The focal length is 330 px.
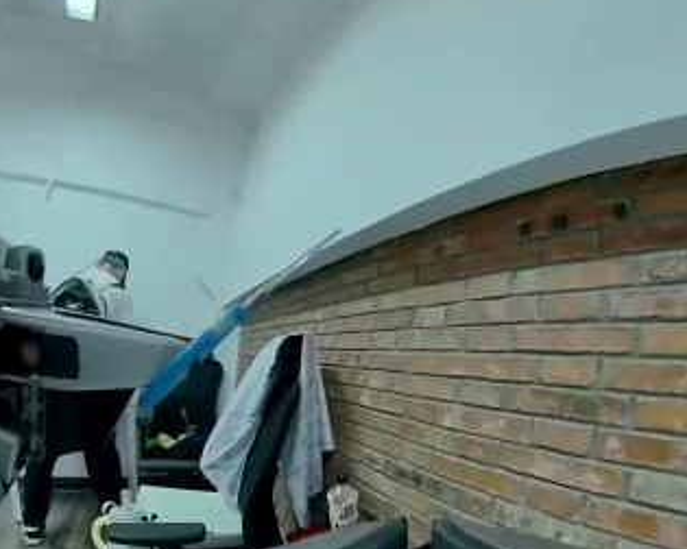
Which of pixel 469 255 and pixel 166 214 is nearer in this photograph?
pixel 469 255

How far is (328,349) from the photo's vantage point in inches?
51.58

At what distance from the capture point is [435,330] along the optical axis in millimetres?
815

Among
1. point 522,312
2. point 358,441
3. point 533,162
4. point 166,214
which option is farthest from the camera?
point 166,214

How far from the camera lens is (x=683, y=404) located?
11.85 inches

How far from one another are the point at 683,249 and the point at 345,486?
96.9cm

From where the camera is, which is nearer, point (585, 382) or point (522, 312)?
point (585, 382)

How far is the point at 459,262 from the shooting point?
80.6 centimetres

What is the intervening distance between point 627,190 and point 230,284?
2590 mm

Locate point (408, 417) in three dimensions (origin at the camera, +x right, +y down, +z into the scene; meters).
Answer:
(0.168, 0.380, 0.810)

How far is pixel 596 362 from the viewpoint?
17.52 inches

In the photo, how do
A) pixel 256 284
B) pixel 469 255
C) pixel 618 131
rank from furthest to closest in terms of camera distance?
1. pixel 256 284
2. pixel 469 255
3. pixel 618 131

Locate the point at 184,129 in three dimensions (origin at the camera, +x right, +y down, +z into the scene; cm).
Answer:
(-152.5, -140.6, 311.9)

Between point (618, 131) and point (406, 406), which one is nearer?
point (618, 131)

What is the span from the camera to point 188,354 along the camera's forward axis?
0.181m

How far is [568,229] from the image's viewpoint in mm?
568

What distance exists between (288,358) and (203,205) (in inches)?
96.71

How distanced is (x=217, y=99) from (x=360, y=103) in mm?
2573

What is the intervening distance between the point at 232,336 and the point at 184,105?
90.57 inches

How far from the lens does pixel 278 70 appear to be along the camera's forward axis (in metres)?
2.803

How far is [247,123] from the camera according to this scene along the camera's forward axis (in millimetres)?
3475

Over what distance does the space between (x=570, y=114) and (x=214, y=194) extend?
3.113 meters

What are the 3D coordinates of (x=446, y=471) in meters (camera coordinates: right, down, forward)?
(0.230, 0.459, 0.651)
